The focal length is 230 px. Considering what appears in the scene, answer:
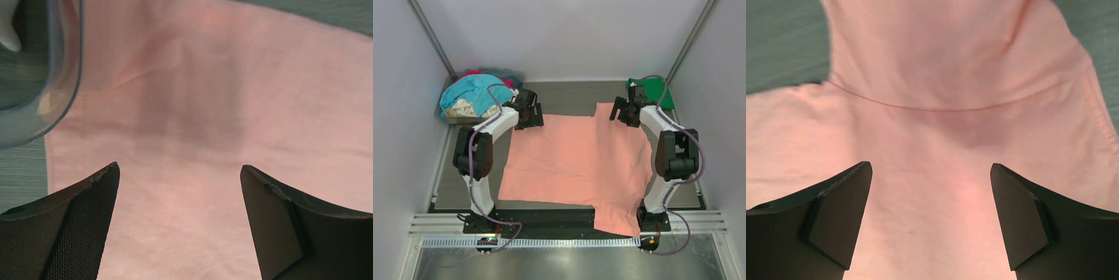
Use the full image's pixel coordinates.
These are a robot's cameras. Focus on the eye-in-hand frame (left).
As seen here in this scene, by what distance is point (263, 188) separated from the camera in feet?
0.363

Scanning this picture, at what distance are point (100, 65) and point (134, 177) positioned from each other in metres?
0.099

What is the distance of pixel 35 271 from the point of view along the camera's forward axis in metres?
0.068

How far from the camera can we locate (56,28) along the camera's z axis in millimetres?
161

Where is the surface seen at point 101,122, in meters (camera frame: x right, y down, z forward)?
(-0.070, -0.015, 0.187)

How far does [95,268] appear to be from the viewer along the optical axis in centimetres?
10.9

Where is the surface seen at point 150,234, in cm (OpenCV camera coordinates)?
(-3.7, 9.3, 23.0)

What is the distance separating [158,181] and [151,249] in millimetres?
79

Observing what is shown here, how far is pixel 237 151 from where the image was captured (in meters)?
0.211

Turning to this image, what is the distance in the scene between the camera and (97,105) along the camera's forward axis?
182 millimetres

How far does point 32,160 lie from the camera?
19.0 centimetres

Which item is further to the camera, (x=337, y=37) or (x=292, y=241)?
(x=337, y=37)

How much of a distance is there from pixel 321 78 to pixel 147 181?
18.0 centimetres

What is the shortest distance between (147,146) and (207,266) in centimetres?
15.5

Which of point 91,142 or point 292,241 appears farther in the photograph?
point 91,142

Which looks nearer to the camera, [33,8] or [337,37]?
[33,8]

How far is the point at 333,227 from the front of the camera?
2.37 inches
